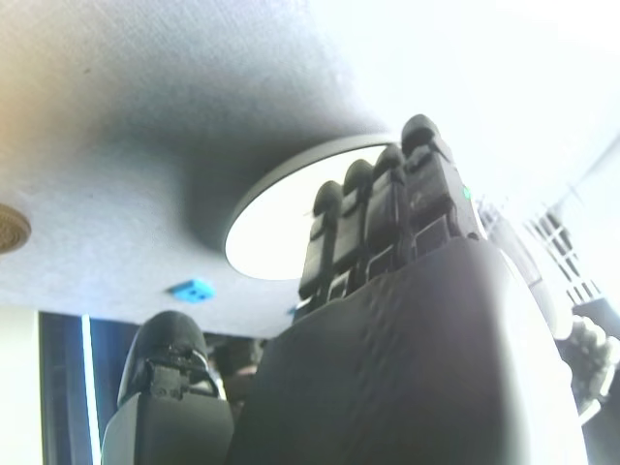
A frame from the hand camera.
How far is the surface at (29, 87) from where the picture was taken? Tell me briefly.
=> Around 119 mm.
What's the z-distance of the surface at (113, 45) from the camera? Tell me briefly.
=> I'd estimate 120 mm.
Determine the distance from the surface at (113, 45) to the surface at (224, 57). Tell me briefly.
=> Estimated: 43 mm.
Find how much deeper the surface at (198, 207) is than the surface at (224, 57) in this image. Tell me briefly.
=> Roughly 80 mm.
Please compute the straight-line distance between the surface at (29, 87) and the surface at (92, 32). Tell me briefly.
=> Around 34 mm.
